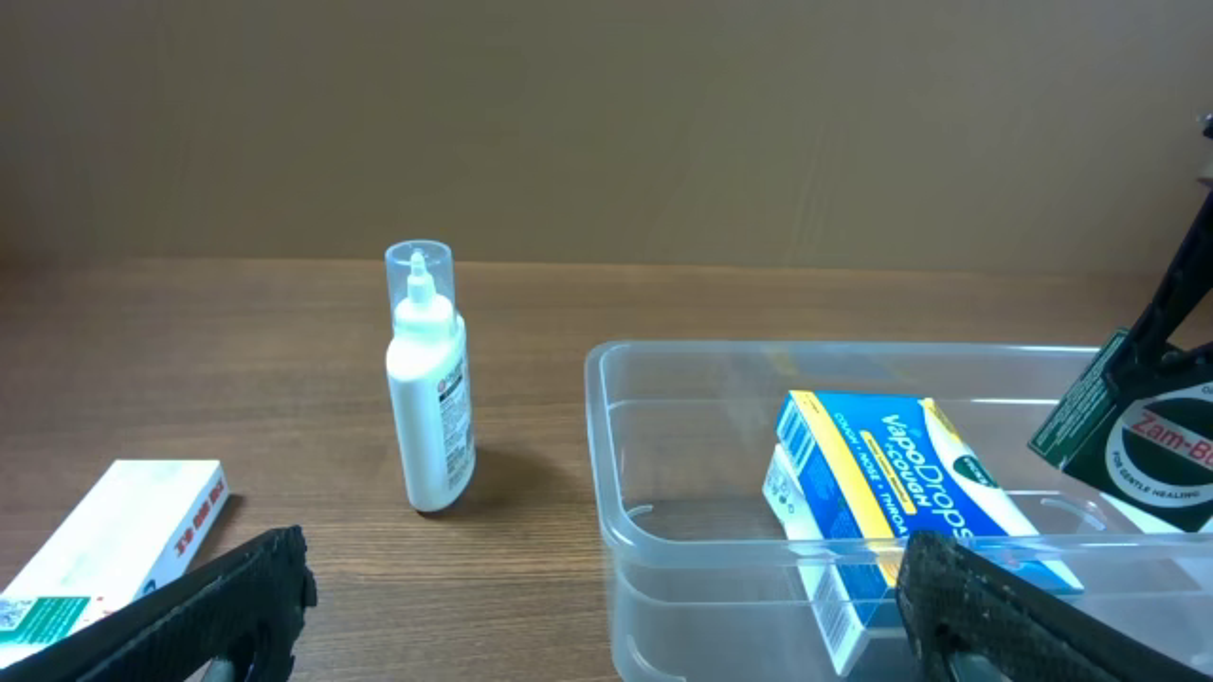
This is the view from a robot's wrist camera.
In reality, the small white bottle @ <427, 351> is 0.037 m wide.
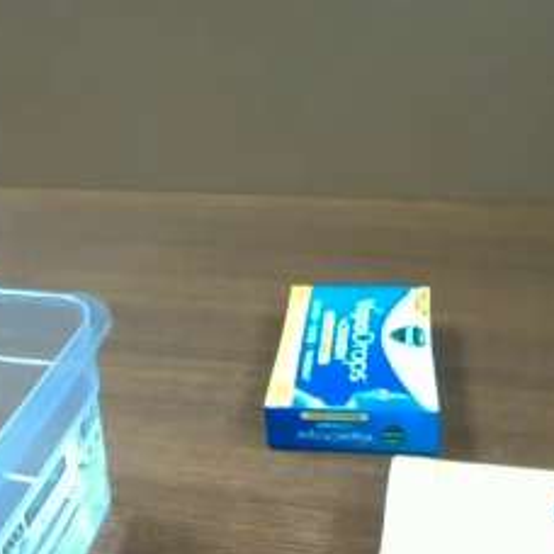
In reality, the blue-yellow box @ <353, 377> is 0.079 m wide.
